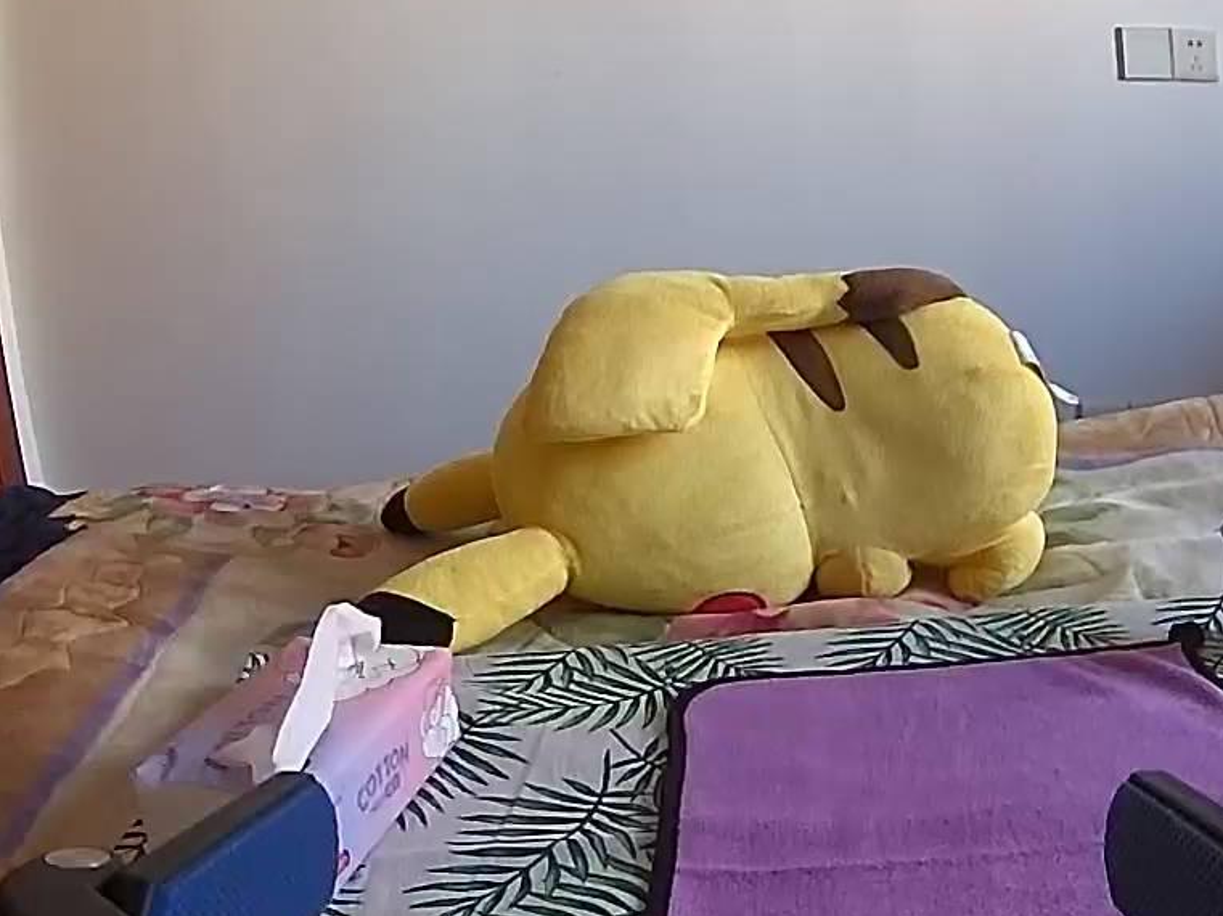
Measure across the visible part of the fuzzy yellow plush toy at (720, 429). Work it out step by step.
Real size ≈ 22.3 cm
Edge pixels: (705, 272), (737, 604)
Apparent size = √((737 − 705)² + (604 − 272)²) = 334 px
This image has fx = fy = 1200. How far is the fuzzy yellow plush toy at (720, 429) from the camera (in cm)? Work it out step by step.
Depth = focal length × real size / apparent size = 1200 × 22.3 / 334 = 80.1 cm
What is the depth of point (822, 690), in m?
0.616
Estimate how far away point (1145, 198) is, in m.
1.756
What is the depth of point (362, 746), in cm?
48.0
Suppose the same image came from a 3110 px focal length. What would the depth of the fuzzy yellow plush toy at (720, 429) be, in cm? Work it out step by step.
Depth = focal length × real size / apparent size = 3110 × 22.3 / 334 = 207.6 cm
